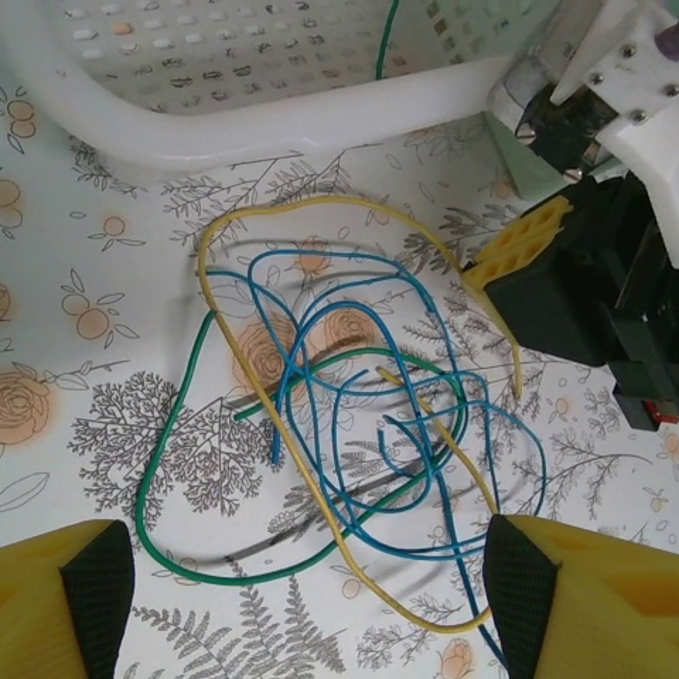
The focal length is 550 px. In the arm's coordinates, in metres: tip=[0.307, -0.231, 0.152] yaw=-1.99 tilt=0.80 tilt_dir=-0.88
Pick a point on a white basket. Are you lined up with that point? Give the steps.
White basket: at (176, 85)
Where the gripper would land, going straight down: (163, 508)
Offset right in the image: about -0.006 m (as if seen from straight overhead; perspective puts the point's pixel right of the landing spot)
Offset up in the image: about 0.185 m
Image right, in the arm's axes = (cos(yaw), sin(yaw)) = (cos(-1.99), sin(-1.99)) = (-0.407, -0.913)
Image up, in the arm's axes = (-sin(yaw), cos(yaw)) = (0.913, -0.407)
Move = offset right * image right + offset up * image up = -0.006 * (-0.407, -0.913) + 0.185 * (0.913, -0.407) = (0.171, -0.070) m
New position = tip + move = (0.307, -0.231) + (0.171, -0.070) = (0.478, -0.301) m
Length of the move = sqrt(0.171^2 + (-0.070)^2) = 0.185 m
Lined up (within 0.02 m)? 0.185 >= 0.02, so no
